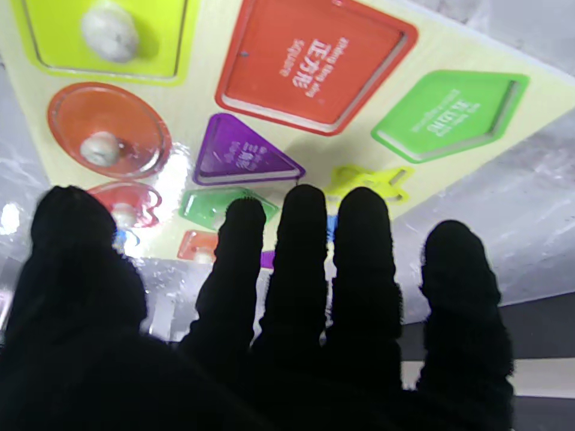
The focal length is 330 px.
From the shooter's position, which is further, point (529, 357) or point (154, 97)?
point (529, 357)

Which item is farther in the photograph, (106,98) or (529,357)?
(529,357)

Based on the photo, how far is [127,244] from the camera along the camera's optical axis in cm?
22.1

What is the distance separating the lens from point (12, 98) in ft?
0.355

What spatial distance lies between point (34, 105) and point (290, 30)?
0.305ft

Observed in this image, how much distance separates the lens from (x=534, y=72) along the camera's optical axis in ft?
0.367

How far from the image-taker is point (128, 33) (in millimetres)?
81

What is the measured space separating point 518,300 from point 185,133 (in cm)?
45.3

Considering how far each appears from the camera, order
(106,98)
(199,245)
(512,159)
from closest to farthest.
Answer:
(106,98) → (512,159) → (199,245)

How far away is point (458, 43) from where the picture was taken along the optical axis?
10.1 centimetres

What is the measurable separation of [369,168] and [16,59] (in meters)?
0.138

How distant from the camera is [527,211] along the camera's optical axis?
0.217m

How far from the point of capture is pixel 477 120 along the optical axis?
0.130 metres

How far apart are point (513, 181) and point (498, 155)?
0.031 metres

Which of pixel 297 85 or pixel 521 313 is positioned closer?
pixel 297 85

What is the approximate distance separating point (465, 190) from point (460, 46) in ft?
0.341

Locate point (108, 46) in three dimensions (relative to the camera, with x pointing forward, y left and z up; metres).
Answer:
(0.081, 0.047, 0.045)

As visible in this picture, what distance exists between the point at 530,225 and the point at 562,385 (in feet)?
0.885

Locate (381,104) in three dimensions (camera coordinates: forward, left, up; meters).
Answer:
(0.119, -0.033, 0.040)

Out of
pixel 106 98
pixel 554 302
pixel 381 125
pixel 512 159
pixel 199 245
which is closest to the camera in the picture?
pixel 106 98

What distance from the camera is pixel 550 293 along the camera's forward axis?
392 millimetres

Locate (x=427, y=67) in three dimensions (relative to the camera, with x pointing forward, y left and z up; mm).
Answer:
(108, -44, 47)

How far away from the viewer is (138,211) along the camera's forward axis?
0.584 ft
